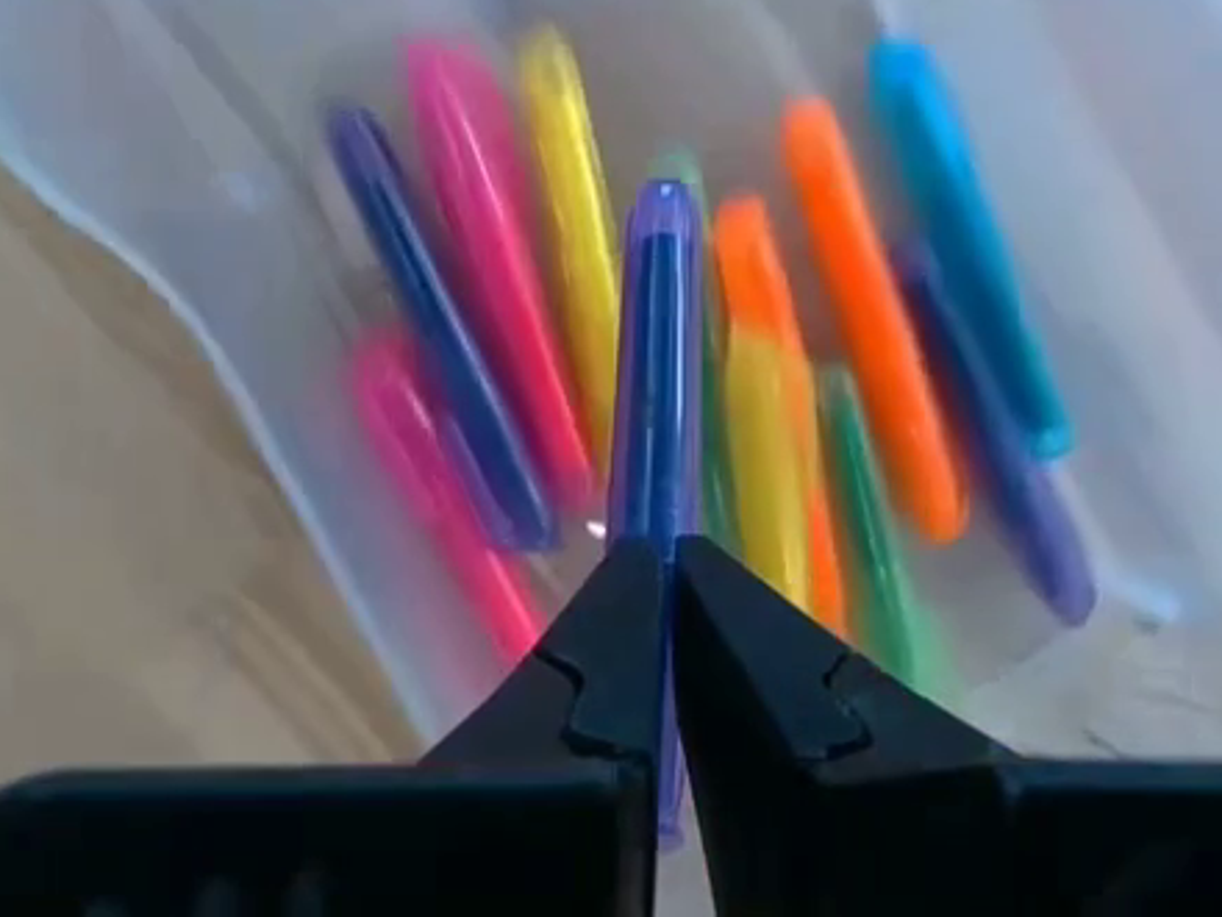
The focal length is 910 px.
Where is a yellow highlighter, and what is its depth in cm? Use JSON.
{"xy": [765, 443], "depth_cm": 15.6}
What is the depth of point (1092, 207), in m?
0.179
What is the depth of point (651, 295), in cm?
13.6
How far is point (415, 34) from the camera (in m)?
0.163
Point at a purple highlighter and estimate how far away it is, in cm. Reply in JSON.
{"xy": [1017, 484], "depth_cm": 17.8}
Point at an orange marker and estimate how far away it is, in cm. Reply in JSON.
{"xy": [820, 162], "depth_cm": 16.7}
